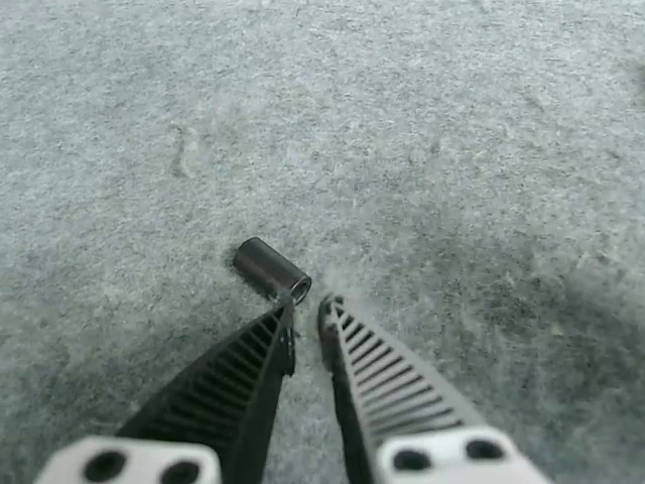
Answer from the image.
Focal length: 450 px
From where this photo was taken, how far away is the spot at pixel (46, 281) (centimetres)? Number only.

21.6

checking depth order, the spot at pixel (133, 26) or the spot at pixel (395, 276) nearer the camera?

spot at pixel (395, 276)

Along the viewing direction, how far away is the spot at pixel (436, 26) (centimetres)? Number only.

33.9

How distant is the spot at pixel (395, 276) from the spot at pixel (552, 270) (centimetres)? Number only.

7.1

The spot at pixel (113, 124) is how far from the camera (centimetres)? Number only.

28.4

